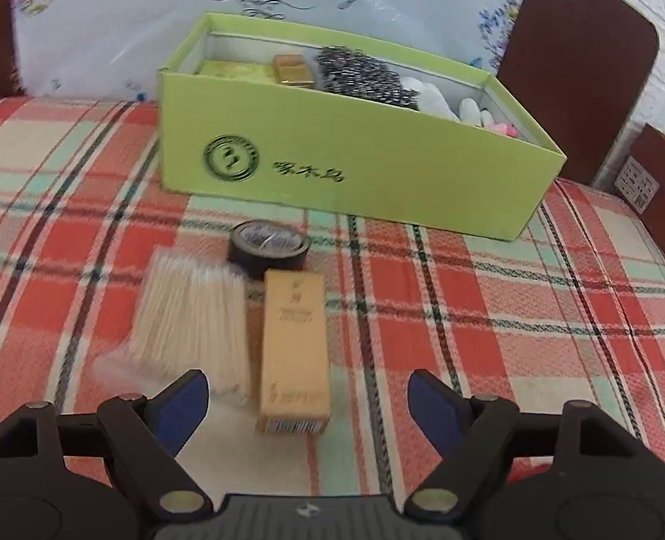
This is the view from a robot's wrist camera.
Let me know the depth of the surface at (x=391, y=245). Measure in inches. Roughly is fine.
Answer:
12 inches from the camera.
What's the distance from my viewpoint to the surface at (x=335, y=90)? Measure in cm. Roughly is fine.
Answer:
Somewhere near 28 centimetres.
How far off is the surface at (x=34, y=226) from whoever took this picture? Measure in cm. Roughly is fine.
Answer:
22 centimetres.
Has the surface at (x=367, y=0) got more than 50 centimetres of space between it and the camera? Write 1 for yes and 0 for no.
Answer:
0
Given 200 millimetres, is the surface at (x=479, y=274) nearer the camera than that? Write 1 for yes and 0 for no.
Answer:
0
